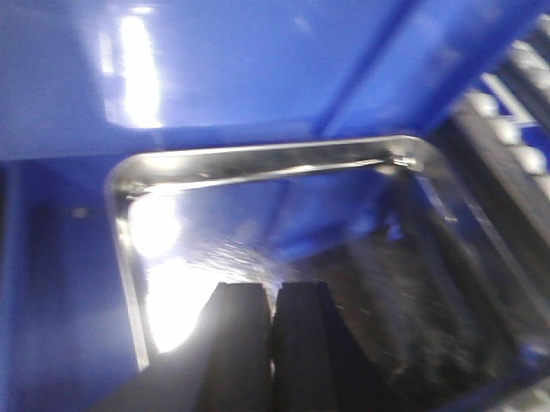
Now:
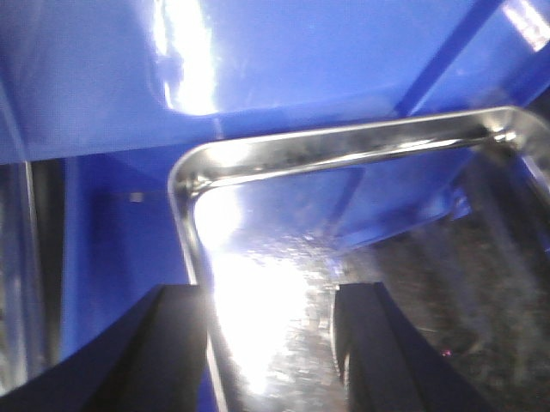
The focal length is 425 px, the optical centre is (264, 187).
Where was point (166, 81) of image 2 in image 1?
[109, 97]
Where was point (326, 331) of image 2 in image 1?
hidden
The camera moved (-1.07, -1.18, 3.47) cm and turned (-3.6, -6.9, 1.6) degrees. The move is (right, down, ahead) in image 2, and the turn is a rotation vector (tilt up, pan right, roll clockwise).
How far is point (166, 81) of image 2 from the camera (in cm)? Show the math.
In image 1: (109, 97)
Lens distortion: small
With the camera's turn undone = (109, 97) rotated by (3.6, 6.9, -1.6) degrees = (160, 76)
Disparity in x = 160 - 166 = -6 px, too small to triangulate
Depth ≈ 21.9 cm
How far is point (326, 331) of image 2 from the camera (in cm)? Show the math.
In image 1: hidden, so can't triangulate
Depth ≈ 24.3 cm
